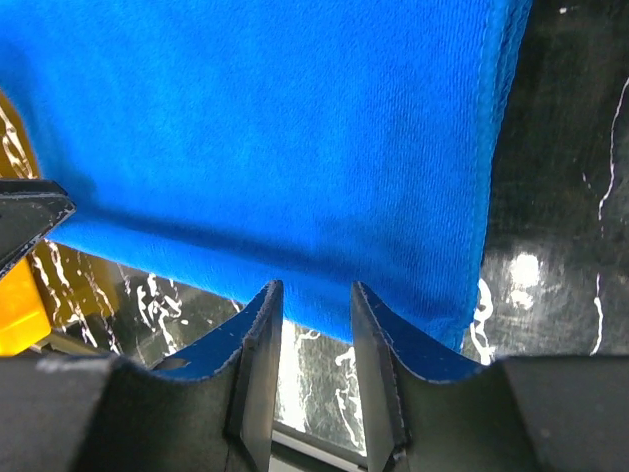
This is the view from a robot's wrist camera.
Prompt: What's the camera's distance to the blue cloth at (296, 146)? No need to be exact.
Response: Its depth is about 17 cm.

Prompt: How far is the blue cloth at (296, 146) away from the point at (271, 214)? No need to be exact.
Response: Estimated: 4 cm.

Prompt: Depth reading at the point at (355, 161)? No need to be exact.
Response: Looks like 16 cm.

